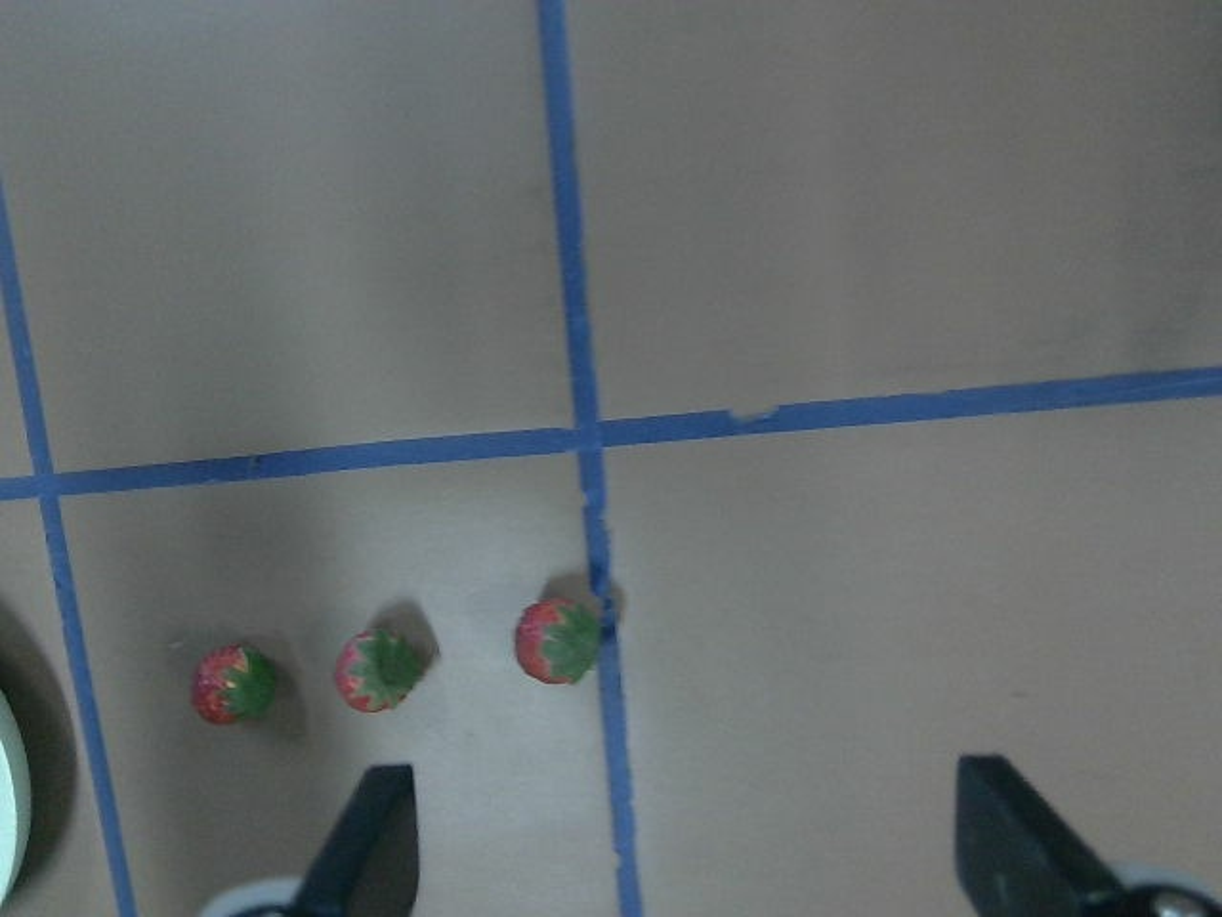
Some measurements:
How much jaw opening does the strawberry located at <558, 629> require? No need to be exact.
3 centimetres.

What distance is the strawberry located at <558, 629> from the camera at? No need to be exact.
32 centimetres.

